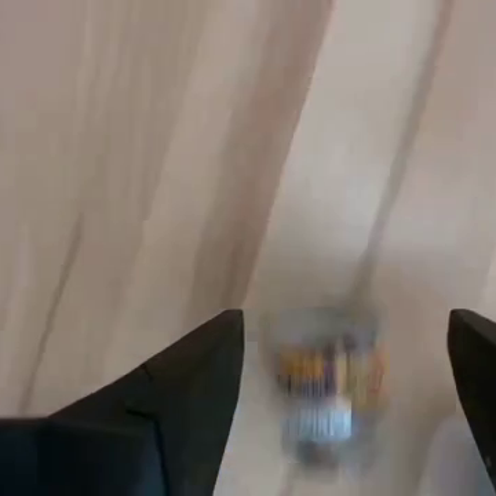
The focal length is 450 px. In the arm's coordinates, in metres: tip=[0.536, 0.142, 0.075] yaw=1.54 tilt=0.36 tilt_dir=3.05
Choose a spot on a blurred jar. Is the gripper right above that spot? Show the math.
Blurred jar: pixel (327, 379)
Where the gripper would land: (324, 294)
Gap right in the image ~ 0.002 m
Gap up in the image ~ -0.036 m
Image right, in the arm's axes = (cos(yaw), sin(yaw)) = (cos(1.54), sin(1.54)) = (0.031, 1.000)
Image up, in the arm's axes = (-sin(yaw), cos(yaw)) = (-1.000, 0.031)
Move = gap right * image right + gap up * image up = 0.002 * (0.031, 1.000) + (-0.036) * (-1.000, 0.031) = (0.036, 0.001) m
Goal = tip + move = (0.536, 0.142) + (0.036, 0.001) = (0.572, 0.143) m
Distance to move = sqrt(0.036**2 + 0.001**2) = 0.036 m
Lined up (within 0.02 m)? 0.036 >= 0.02, so no
